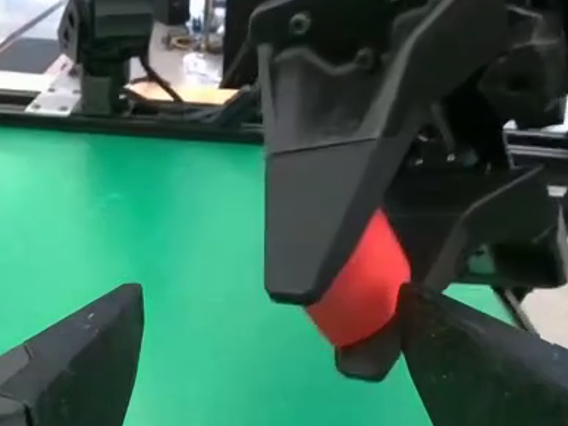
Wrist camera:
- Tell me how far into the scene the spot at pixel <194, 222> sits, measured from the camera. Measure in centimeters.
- 40.5 cm
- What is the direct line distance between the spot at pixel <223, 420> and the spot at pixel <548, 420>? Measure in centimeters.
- 22.0 cm
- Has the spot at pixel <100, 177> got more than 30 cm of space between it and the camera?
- Yes
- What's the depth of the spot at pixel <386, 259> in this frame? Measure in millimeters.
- 107 mm
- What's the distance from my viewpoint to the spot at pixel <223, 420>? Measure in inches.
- 10.1 in
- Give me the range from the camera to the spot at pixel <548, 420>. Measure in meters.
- 0.066 m
